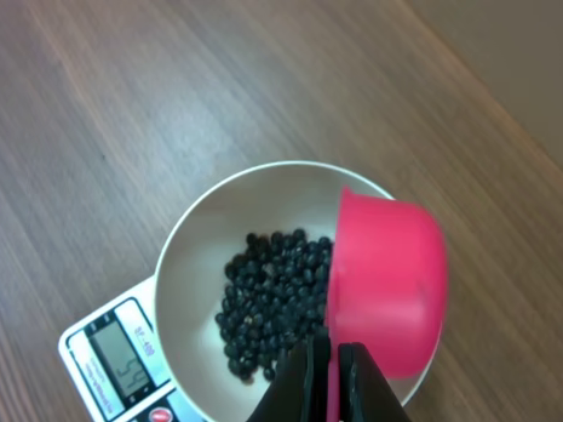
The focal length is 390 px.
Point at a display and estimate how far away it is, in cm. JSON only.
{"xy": [126, 371], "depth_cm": 27.4}
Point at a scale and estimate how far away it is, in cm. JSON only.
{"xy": [137, 405], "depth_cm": 26.8}
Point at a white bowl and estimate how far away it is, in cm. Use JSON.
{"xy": [280, 195], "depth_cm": 27.9}
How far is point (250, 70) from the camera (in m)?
0.408
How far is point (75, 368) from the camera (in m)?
0.273
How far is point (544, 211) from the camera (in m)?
0.398
